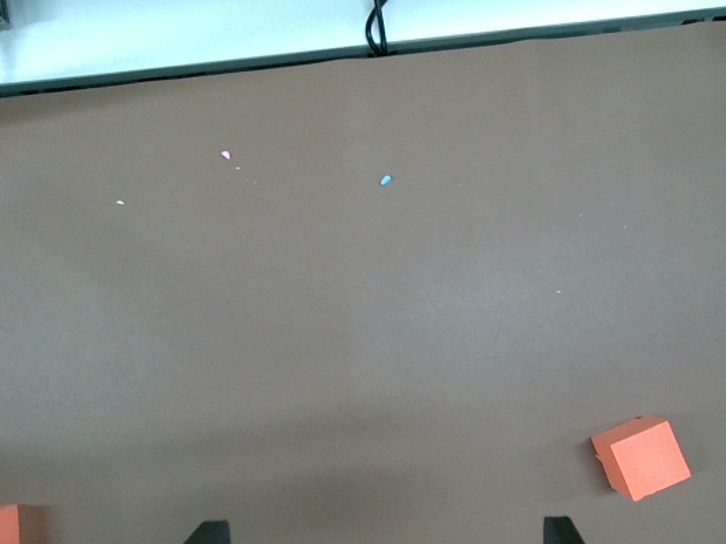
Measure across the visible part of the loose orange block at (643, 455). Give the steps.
Real size ~ 7.7 cm
Endpoints: (605, 472), (677, 441)
Size in the image = sqrt((677 - 605)**2 + (472 - 441)**2) = 78 px
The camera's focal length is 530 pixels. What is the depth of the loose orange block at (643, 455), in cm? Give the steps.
Distance = focal length * real size / size in the image = 530 * 7.7 / 78 = 52.3 cm
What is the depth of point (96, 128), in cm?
57.7
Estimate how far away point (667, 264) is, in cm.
57.4
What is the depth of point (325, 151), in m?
0.577
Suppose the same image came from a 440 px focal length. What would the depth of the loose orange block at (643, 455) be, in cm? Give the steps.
Distance = focal length * real size / size in the image = 440 * 7.7 / 78 = 43.4 cm
